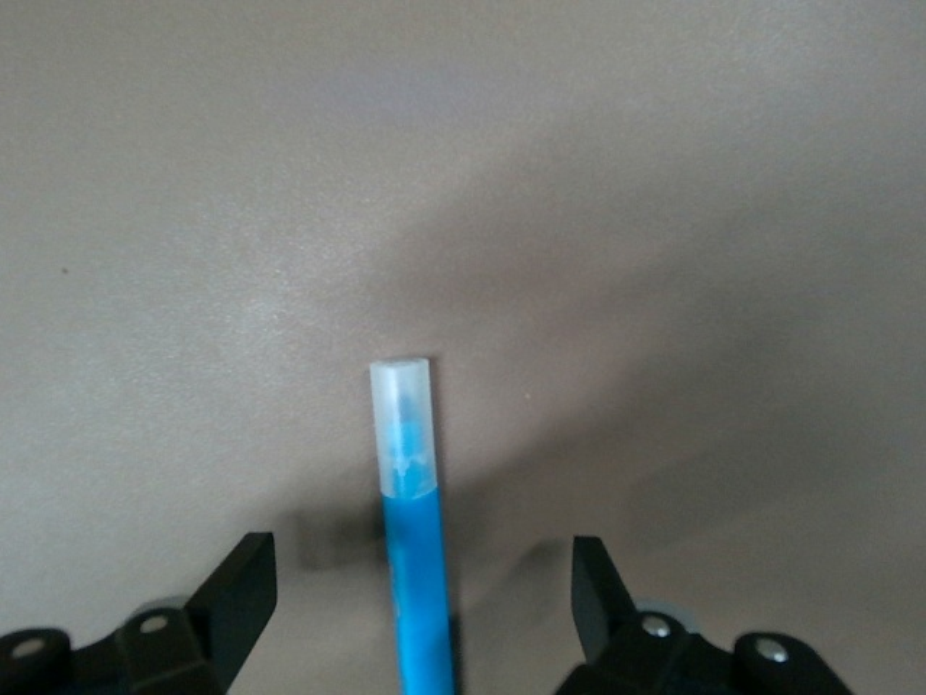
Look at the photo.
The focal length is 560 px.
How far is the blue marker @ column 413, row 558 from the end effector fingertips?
Roughly 15 mm.
